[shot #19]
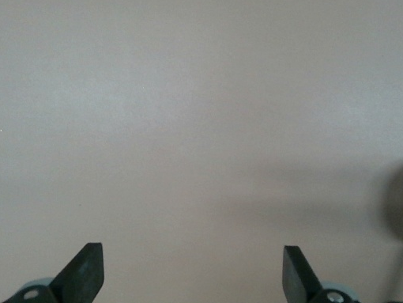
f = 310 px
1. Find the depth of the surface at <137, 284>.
61.4 centimeters
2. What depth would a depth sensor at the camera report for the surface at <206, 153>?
59.1 centimeters
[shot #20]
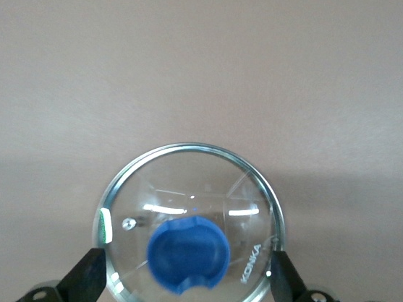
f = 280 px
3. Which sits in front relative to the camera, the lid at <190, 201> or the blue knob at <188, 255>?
The blue knob
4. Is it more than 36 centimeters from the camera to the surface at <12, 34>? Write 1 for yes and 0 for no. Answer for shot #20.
0
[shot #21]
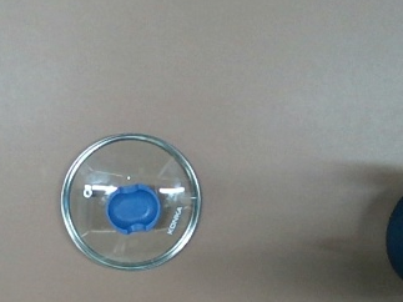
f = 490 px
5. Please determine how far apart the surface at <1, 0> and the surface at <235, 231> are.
40.1 centimeters
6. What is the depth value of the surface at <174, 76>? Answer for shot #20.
26.2 centimeters
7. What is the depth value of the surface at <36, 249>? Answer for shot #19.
61.6 centimeters
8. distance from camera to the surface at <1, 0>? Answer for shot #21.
56.7 centimeters
